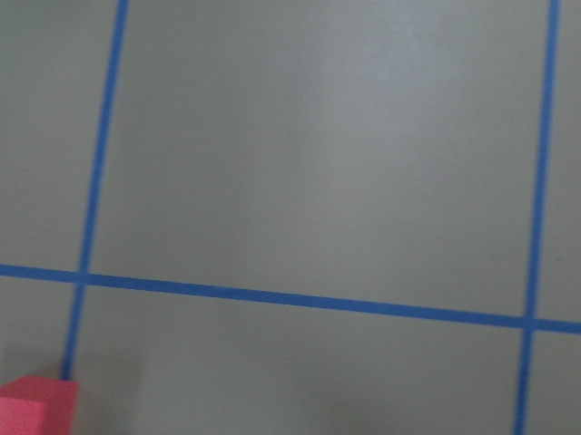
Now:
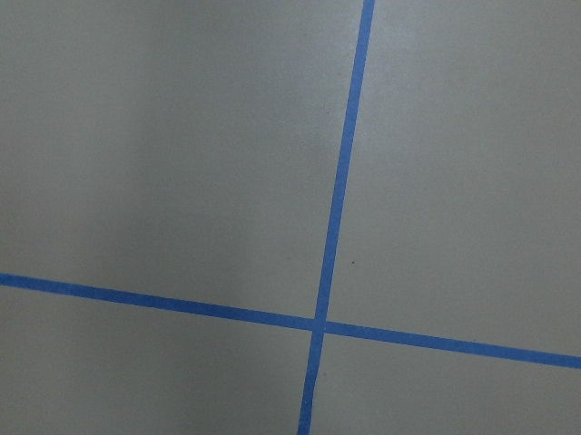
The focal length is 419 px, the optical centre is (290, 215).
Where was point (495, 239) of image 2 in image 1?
out of view
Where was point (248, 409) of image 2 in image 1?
[468, 405]
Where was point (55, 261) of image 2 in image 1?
[276, 272]
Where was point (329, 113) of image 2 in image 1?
[521, 117]
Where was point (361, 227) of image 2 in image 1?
[562, 225]
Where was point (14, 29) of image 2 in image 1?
[217, 56]
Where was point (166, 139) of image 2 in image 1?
[368, 151]
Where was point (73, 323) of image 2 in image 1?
[297, 329]
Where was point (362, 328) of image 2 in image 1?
[571, 324]
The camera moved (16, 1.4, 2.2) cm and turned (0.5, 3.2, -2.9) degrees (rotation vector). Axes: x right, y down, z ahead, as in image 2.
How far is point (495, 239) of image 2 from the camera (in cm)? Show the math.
In image 1: out of view, so can't triangulate
Depth by eye: about 36.9 cm
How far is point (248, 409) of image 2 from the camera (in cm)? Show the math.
In image 1: (468, 405)
Lens distortion: small
With the camera's turn undone = (468, 405) rotated by (-0.5, -3.2, 2.9) degrees = (432, 413)
Parallax in x = 432 - 248 = 184 px
Pixels from centre = 432 - 290 = 142 px
Depth = (focal length * move right - pixels from centre * move ahead) / parallax = (419 * 16 - 142 * 2.2) / 184 = (6704 - 312.4) / 184 = 6391.6 / 184 = 34.7 cm
